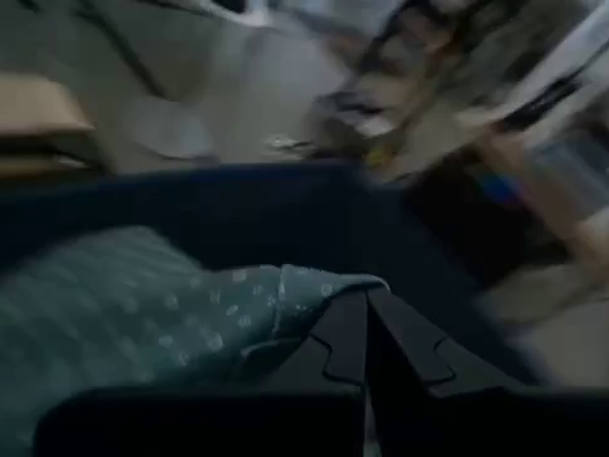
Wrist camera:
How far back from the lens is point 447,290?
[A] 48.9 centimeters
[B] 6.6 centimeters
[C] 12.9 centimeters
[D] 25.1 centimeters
D
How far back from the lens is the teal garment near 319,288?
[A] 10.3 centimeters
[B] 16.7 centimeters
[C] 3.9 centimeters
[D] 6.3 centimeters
A
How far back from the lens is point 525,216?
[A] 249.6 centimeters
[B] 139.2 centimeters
B
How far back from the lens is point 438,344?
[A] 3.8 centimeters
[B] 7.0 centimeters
B
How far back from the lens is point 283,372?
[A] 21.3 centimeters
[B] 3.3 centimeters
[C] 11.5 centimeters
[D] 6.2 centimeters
D
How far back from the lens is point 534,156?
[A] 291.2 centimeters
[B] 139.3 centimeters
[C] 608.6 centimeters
B
